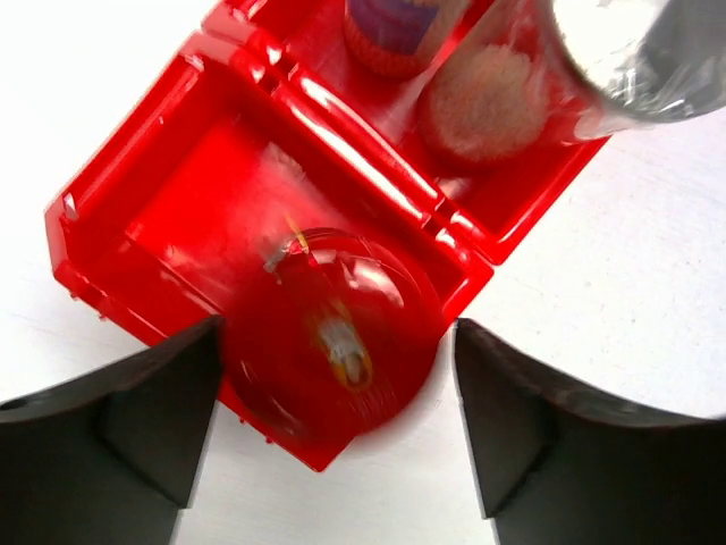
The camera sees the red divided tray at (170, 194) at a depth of 25 centimetres.
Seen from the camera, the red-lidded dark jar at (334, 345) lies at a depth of 14 centimetres.
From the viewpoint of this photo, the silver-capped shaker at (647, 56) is 11 centimetres away.
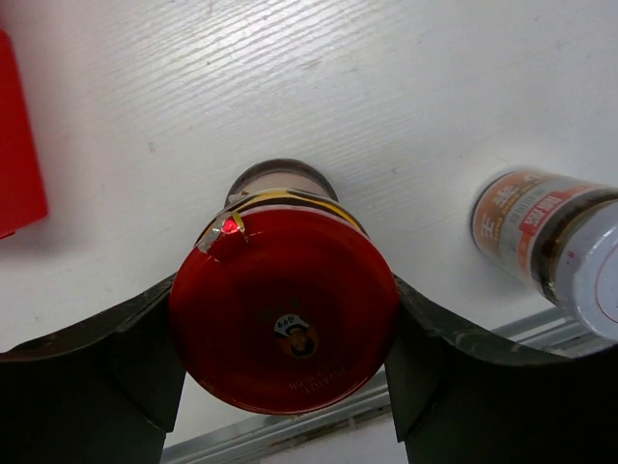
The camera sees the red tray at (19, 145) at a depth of 20 centimetres.
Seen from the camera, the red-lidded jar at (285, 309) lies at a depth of 11 centimetres.
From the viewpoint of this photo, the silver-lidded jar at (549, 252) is 16 centimetres away.
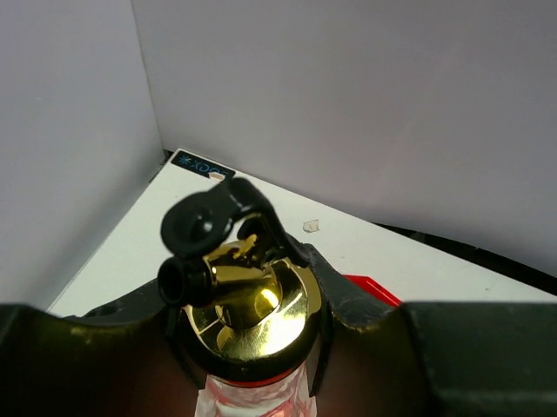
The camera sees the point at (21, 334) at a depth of 3 centimetres.
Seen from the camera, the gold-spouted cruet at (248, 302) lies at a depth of 9 centimetres.
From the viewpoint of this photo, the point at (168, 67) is 48 centimetres away.
